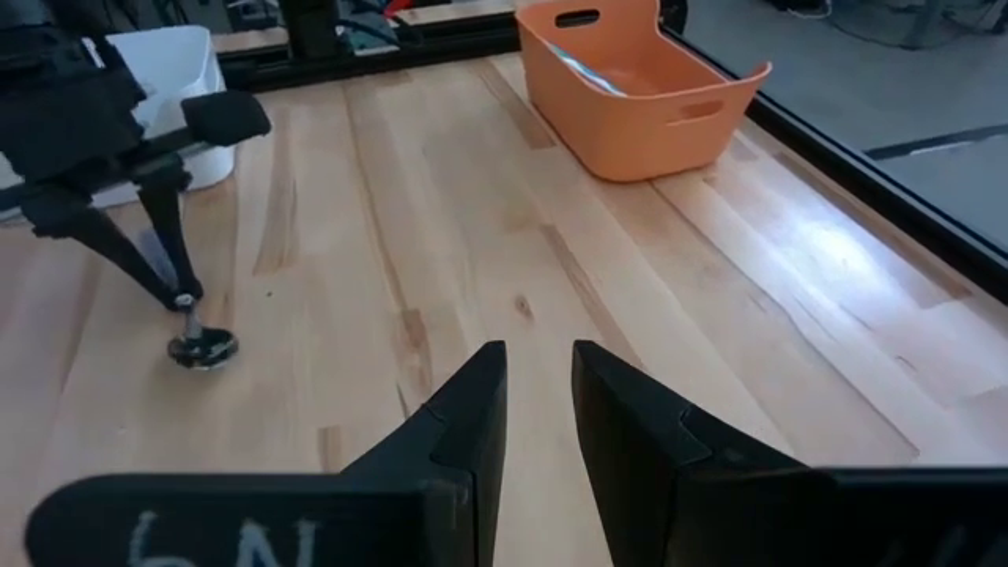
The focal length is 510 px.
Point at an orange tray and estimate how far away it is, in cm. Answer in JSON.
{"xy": [649, 133], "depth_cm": 36.1}
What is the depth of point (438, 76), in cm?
54.5
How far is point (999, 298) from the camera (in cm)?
30.9
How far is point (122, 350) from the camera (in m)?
0.298
